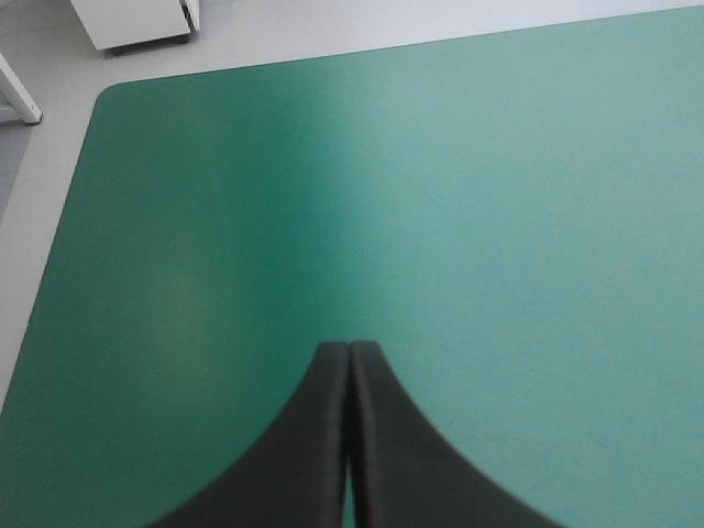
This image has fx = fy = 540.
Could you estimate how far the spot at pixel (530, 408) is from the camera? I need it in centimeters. 43.2 centimeters.
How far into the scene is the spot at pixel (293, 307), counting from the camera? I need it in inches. 20.0 inches.
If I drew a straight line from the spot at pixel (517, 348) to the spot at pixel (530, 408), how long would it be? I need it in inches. 2.0 inches.
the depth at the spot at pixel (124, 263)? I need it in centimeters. 56.1 centimeters.
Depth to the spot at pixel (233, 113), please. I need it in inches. 27.0 inches.
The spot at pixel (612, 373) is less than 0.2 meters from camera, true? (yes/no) No.
